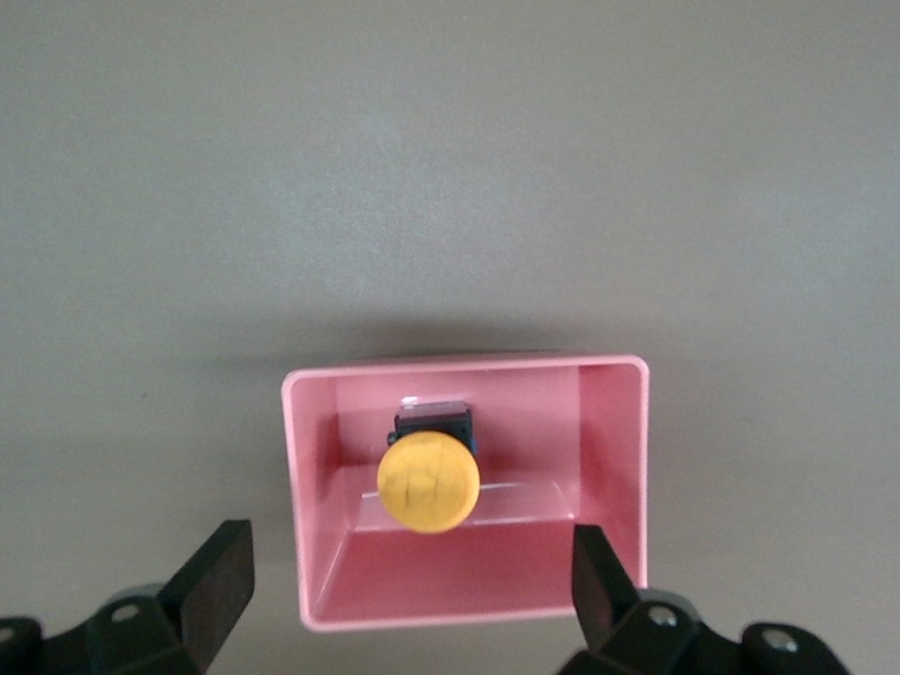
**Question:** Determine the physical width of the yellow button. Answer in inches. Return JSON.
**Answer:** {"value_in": 1.5}

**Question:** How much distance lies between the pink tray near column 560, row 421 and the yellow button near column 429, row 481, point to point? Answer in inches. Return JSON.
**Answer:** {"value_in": 4.2}

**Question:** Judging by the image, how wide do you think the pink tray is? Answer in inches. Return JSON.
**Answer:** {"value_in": 5.6}

